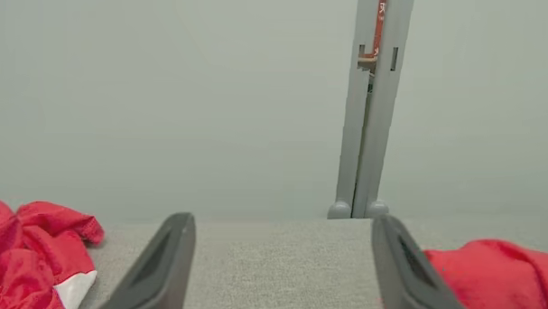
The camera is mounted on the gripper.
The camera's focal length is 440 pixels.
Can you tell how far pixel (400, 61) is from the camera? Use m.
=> 0.702
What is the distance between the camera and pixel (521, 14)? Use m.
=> 0.691
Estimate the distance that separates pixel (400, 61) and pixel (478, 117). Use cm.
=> 17.1
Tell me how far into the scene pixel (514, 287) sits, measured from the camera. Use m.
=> 0.194
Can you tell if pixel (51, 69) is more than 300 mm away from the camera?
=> Yes.
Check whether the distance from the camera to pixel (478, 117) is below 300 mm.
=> No.
